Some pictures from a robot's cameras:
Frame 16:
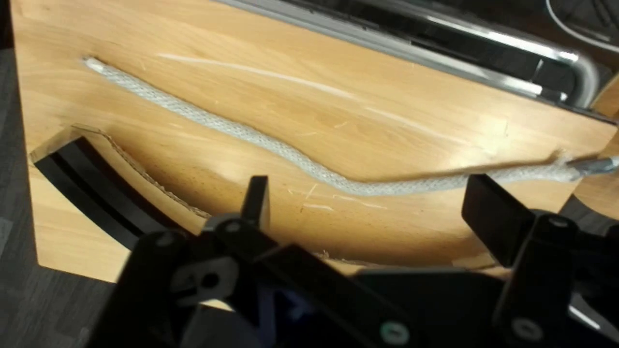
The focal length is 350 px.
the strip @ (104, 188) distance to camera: 43 centimetres.
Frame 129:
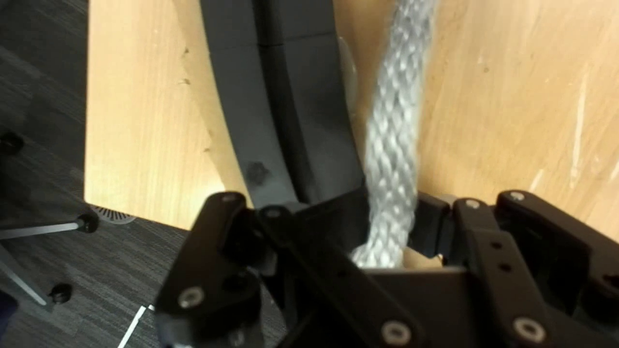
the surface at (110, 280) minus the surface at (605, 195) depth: 114 centimetres.
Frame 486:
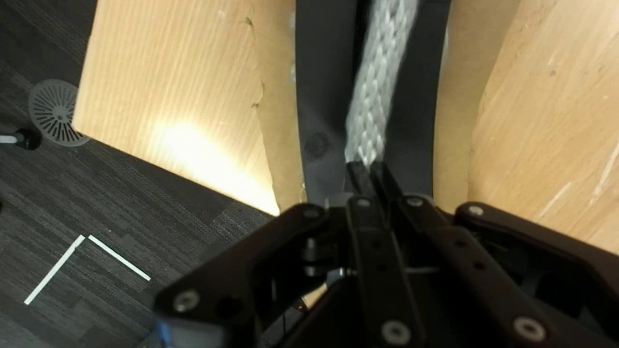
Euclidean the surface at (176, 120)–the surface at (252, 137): 5 centimetres.
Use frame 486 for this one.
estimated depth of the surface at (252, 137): 25 centimetres.
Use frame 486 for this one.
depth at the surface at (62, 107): 115 centimetres.
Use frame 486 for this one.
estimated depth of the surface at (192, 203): 127 centimetres.
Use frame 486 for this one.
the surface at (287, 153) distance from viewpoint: 19 centimetres.
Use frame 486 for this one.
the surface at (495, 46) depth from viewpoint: 17 centimetres.
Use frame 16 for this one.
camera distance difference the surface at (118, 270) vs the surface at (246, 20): 18 centimetres.
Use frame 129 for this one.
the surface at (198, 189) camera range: 28 centimetres.
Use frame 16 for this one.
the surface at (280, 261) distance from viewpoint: 9 centimetres.
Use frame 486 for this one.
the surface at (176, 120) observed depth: 25 centimetres.
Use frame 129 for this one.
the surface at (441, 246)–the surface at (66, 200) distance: 151 centimetres.
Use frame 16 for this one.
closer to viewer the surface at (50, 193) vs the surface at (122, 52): The surface at (122, 52).
